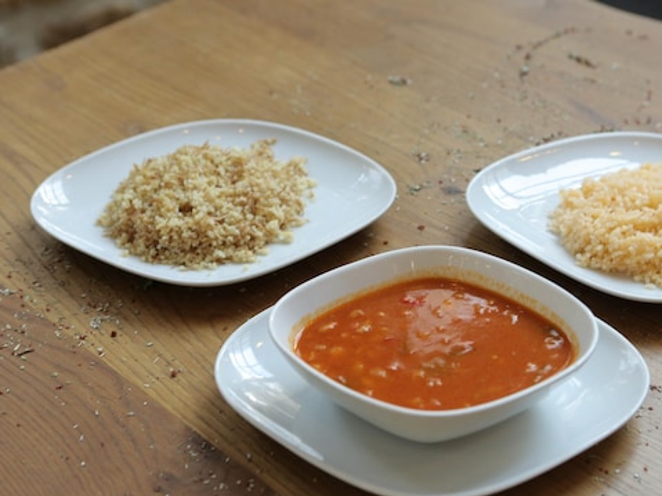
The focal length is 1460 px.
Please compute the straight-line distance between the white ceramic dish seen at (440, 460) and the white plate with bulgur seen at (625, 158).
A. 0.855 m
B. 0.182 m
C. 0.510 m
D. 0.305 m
D.
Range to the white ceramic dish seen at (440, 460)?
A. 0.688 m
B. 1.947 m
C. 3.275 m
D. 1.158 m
A.
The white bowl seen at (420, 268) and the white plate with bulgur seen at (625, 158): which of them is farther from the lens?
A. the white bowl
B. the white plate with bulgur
B.
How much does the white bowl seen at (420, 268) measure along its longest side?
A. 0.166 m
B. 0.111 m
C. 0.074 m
A.
